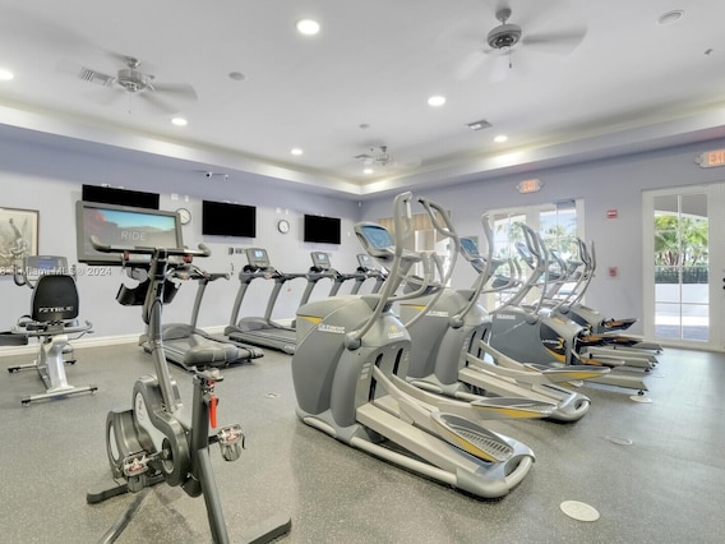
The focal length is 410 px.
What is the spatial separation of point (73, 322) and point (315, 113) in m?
3.93

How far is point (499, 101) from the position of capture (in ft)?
17.6

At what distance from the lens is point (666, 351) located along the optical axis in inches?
233

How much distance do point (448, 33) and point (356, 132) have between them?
2.81m

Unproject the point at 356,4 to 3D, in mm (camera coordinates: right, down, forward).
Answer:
(-51, -2238, 3392)

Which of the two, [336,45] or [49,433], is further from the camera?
[336,45]

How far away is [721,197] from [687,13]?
357 cm

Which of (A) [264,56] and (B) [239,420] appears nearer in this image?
(B) [239,420]

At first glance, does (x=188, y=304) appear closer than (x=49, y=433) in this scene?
No

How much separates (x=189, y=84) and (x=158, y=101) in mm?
623

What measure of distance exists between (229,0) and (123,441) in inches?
132

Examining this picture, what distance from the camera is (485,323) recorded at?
3.89 m

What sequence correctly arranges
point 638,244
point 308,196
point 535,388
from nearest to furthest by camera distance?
point 535,388 < point 638,244 < point 308,196

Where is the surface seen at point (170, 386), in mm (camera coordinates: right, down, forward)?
(-915, 543, 1913)

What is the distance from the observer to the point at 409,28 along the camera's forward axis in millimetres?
3754

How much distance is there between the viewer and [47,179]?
6.00m

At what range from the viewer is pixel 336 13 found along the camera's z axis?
3507mm

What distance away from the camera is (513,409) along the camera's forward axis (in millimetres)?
2262

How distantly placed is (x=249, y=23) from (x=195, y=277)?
2.74 metres

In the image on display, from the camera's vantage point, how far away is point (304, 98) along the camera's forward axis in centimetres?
523

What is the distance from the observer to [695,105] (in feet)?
18.2

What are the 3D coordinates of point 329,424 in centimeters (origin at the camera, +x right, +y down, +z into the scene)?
(-23, 108, 288)

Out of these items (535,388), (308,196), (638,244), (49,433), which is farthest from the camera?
(308,196)
